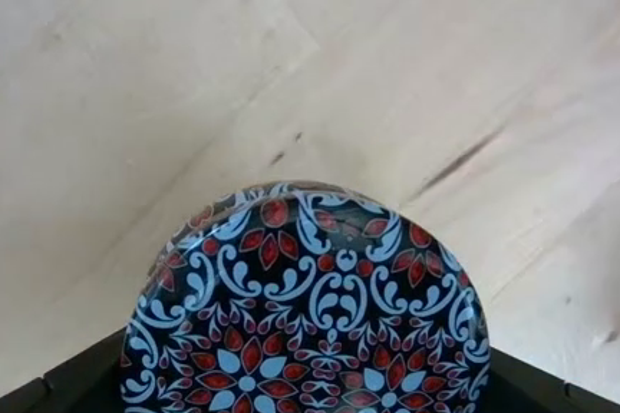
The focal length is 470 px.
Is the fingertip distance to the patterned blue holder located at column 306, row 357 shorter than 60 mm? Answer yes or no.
Yes.

